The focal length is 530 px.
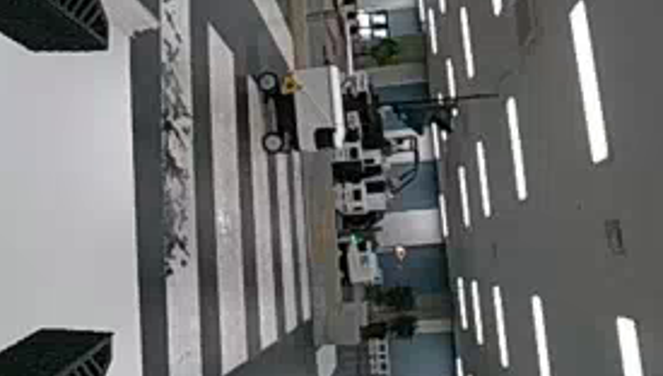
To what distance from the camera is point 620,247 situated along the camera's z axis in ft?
12.737

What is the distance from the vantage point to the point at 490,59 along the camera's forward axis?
747.6cm

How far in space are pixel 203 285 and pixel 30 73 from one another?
8.375 ft

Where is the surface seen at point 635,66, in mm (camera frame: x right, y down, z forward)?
(1960, -789, 3474)

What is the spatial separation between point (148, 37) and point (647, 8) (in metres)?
2.935

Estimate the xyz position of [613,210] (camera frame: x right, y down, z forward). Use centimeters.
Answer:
(207.9, 17.0, 396.8)

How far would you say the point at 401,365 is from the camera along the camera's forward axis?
1396.9 cm

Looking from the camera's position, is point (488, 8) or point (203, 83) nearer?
point (203, 83)

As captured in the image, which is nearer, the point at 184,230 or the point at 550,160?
the point at 184,230

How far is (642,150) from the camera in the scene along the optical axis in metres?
3.458

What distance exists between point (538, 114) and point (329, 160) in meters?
3.593

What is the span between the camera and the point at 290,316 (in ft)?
16.963

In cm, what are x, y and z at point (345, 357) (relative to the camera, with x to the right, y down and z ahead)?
(25.6, 320.8, 989.1)

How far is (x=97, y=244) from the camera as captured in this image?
55.7cm

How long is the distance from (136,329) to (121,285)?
6.2 cm

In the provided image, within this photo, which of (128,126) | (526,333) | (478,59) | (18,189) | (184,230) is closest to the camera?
(18,189)

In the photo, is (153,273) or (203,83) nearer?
(153,273)

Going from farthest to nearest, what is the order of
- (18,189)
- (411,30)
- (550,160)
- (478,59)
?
1. (411,30)
2. (478,59)
3. (550,160)
4. (18,189)

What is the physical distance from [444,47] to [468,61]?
2491mm

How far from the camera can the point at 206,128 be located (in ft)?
10.467

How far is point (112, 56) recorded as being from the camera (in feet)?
2.078

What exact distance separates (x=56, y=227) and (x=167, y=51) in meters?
2.398

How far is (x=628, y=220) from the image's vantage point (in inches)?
147.27
